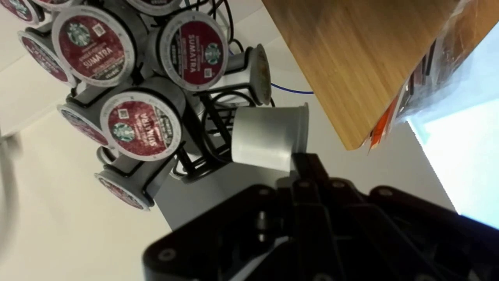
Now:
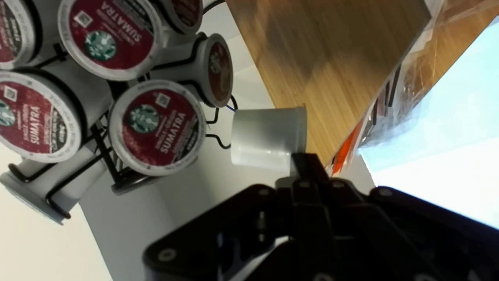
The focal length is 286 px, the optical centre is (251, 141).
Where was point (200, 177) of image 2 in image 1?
hidden
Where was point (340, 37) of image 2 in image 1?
[370, 21]
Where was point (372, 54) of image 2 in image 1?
[403, 37]
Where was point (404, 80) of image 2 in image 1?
[443, 45]
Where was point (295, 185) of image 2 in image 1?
on the gripper
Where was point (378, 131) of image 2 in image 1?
[416, 100]
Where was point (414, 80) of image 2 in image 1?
[453, 45]
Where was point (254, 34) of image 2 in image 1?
[286, 20]
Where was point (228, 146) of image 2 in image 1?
hidden
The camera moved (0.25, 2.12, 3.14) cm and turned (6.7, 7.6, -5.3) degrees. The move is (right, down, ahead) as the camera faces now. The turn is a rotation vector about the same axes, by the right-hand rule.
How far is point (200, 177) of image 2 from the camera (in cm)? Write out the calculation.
In image 1: hidden, so can't triangulate
Estimated depth ≈ 92.2 cm
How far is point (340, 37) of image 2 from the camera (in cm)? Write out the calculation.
In image 1: (370, 21)
Lens distortion: small
Without the rotation = (370, 21) rotated by (-6.7, -7.6, 5.3) degrees = (332, 72)
Disparity in y = 72 − 37 = 35 px
Pixels from centre = 72 − 141 = -69 px
Depth = (focal length × move down − pixels from centre × move ahead) ÷ disparity = (286 × 2.12 − (-69) × 3.14) ÷ 35 = (606.32 − (-216.66)) ÷ 35 = 822.98 ÷ 35 = 23.5 cm
